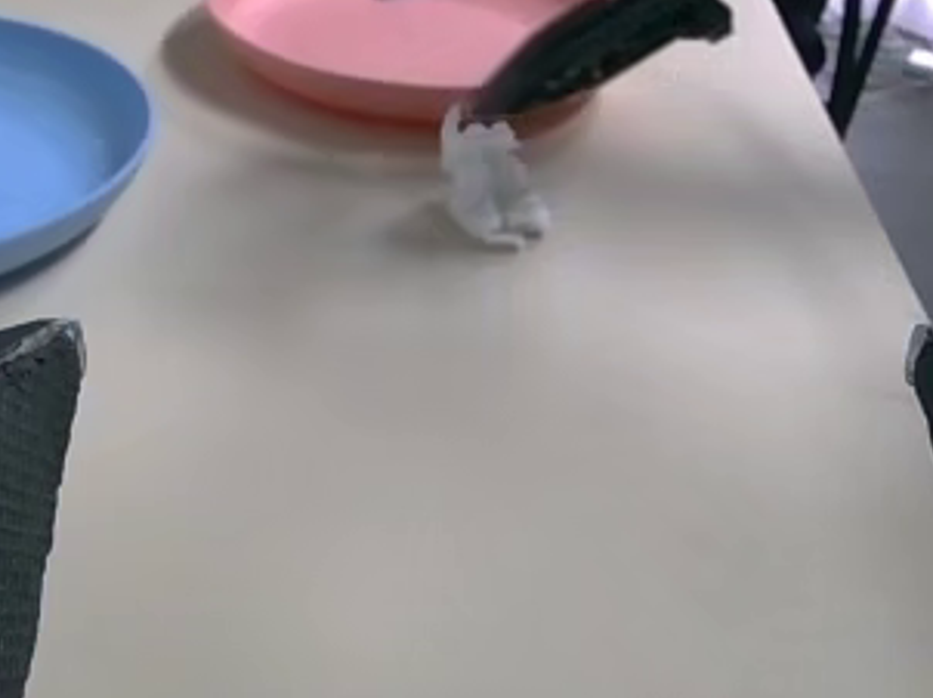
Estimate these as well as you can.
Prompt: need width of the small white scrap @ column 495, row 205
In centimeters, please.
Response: Something like 2.9 centimeters.

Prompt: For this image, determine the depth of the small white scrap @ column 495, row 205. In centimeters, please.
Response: That's 41.7 centimeters.

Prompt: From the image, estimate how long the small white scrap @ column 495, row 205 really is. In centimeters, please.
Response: Looks like 5.2 centimeters.

